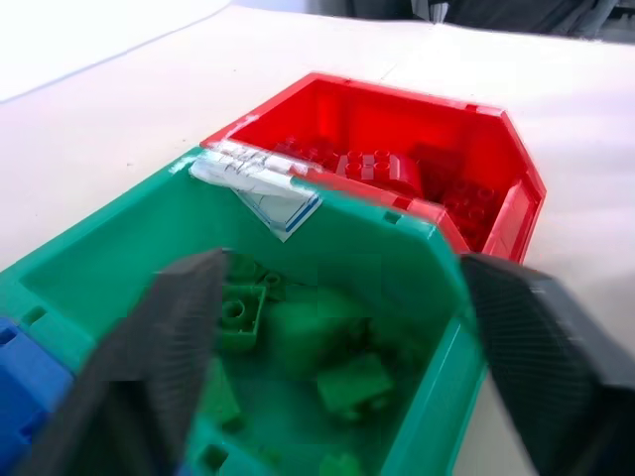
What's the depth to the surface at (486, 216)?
In camera coordinates, the surface at (486, 216) has a depth of 23.3 cm.

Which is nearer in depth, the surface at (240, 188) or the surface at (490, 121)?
Of the surface at (240, 188) and the surface at (490, 121), the lower depth value goes to the surface at (240, 188).

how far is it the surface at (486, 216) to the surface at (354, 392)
Taking depth into account, the surface at (486, 216) and the surface at (354, 392) are 13.4 cm apart.

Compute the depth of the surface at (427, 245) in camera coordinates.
The surface at (427, 245) appears at a camera distance of 16.0 cm.

